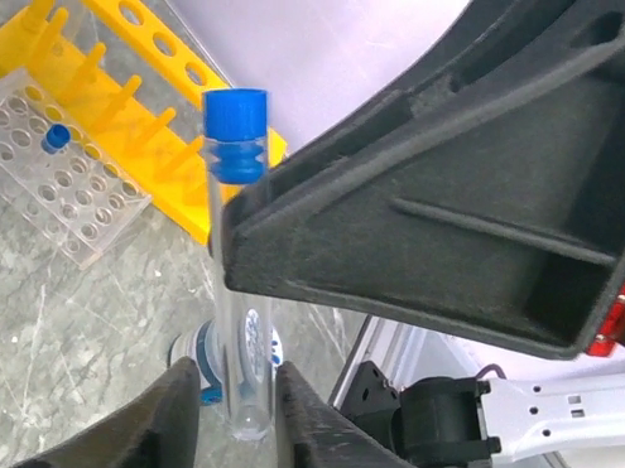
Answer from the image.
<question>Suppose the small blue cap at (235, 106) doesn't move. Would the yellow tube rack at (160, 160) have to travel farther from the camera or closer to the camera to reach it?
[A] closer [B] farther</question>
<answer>[A] closer</answer>
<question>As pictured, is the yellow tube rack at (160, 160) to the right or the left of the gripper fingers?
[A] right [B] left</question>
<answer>[B] left</answer>
